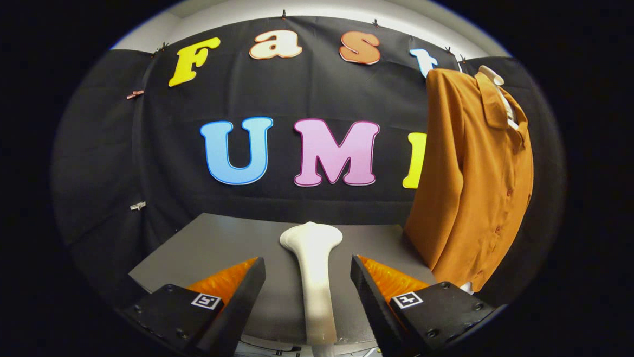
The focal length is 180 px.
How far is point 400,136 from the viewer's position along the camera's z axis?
751 millimetres

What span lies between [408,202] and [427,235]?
66.5cm

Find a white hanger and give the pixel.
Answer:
(492, 76)

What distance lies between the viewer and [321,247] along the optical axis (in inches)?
10.52

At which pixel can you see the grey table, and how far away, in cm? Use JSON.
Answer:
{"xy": [213, 242], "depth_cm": 30.2}

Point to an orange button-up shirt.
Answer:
[473,183]

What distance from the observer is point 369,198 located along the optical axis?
0.817 meters

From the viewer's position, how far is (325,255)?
25.5cm

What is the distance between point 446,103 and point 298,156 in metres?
0.603

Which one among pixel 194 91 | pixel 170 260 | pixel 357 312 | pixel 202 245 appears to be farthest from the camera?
pixel 194 91

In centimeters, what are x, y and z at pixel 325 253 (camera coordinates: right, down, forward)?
(1.4, 13.6, 25.8)

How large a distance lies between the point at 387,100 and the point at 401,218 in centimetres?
69.2

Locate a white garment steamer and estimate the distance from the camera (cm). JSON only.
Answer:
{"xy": [317, 270], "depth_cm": 21.7}

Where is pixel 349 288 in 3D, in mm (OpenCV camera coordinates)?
(52, 193, 220)

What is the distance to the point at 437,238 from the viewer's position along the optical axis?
225 mm

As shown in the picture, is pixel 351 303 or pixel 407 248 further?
pixel 407 248

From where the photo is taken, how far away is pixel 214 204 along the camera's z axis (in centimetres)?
74.0

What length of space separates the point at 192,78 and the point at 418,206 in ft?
3.298

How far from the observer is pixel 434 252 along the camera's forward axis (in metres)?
0.225

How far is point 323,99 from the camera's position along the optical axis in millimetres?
673

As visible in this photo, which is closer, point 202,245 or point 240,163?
point 202,245
